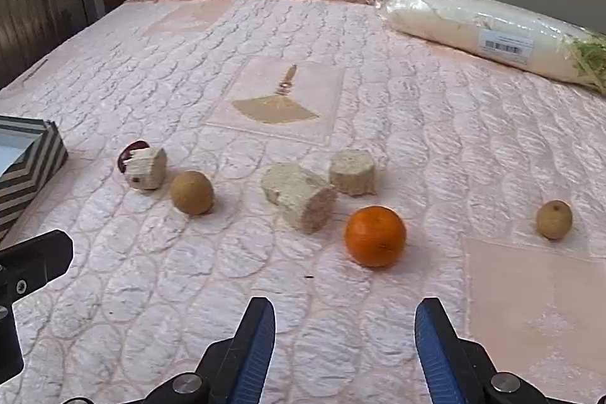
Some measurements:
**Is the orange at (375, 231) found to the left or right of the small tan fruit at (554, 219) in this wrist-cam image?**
Left.

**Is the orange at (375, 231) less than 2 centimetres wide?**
No.

